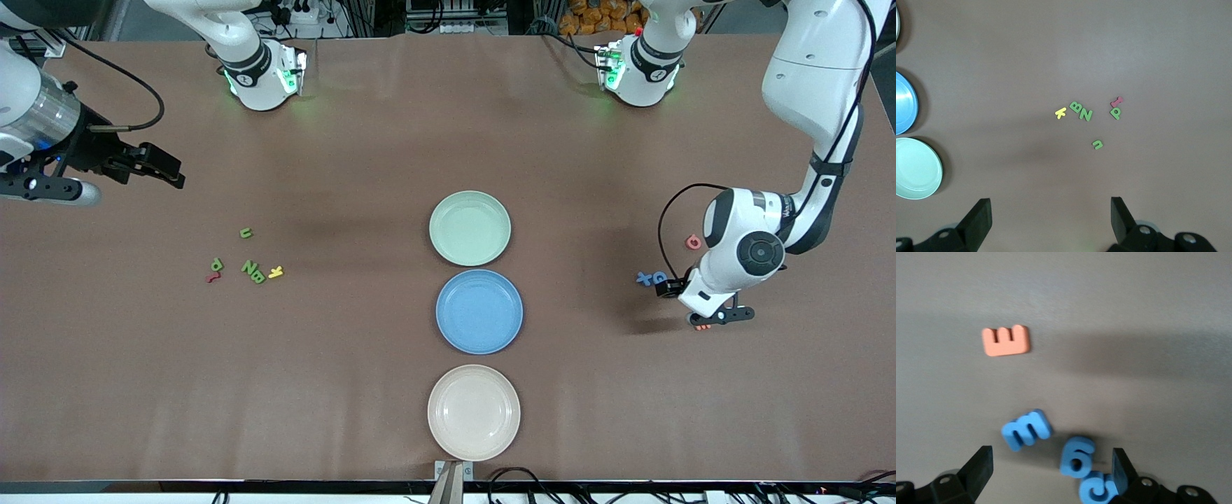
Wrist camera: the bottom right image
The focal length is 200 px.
What distance separates the m-shaped letter located at column 1025, row 429 from the camera?
around 15.9 cm

Teleop check: in the wrist view, should I jog up or down to line up with the m-shaped letter located at column 1025, row 429, and how far?
up by 2.4 cm

What direction, left or right, puts the gripper in line with the m-shaped letter located at column 1025, row 429?
left

